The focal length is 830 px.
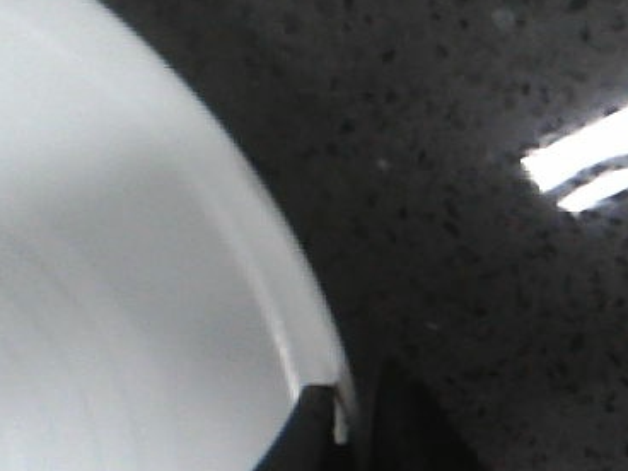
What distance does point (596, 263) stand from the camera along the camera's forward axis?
0.395 ft

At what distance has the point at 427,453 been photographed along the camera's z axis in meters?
0.09

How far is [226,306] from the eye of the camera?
127 mm

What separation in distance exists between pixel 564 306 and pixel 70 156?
0.08 metres

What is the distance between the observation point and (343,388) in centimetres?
12.8

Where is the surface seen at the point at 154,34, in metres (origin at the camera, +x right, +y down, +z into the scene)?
(-0.023, -0.029, 0.122)

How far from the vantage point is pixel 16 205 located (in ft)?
0.42

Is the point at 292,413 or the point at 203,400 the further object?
the point at 203,400

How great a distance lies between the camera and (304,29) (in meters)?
0.12

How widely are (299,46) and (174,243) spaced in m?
0.03

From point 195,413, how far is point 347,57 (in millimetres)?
59

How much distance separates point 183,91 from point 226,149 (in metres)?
0.01

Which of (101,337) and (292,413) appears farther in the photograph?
(101,337)

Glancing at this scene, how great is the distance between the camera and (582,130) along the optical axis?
4.58 inches

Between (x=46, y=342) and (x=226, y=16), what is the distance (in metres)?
0.06

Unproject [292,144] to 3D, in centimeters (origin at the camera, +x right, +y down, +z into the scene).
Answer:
(-0.3, -1.3, 12.3)

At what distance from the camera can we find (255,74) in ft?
0.40

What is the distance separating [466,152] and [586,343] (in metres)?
0.03

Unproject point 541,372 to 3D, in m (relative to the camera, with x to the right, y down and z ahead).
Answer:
(0.035, 0.021, 0.125)

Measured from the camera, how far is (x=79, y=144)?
0.409 feet
